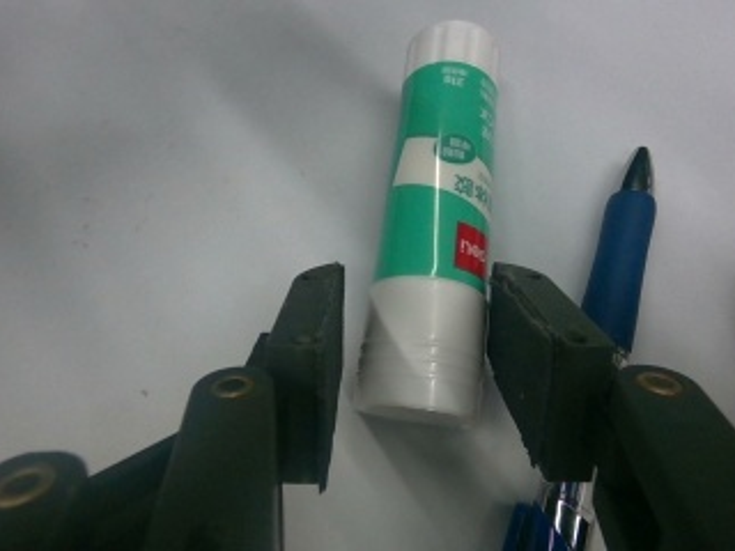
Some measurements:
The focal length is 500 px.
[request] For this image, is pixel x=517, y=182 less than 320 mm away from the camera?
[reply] Yes
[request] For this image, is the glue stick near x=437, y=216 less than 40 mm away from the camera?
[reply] No
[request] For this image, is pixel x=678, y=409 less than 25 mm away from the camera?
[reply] No
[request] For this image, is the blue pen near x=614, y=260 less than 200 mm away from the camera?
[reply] Yes
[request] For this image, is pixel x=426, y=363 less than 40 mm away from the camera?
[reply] No
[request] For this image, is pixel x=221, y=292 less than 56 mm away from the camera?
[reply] No
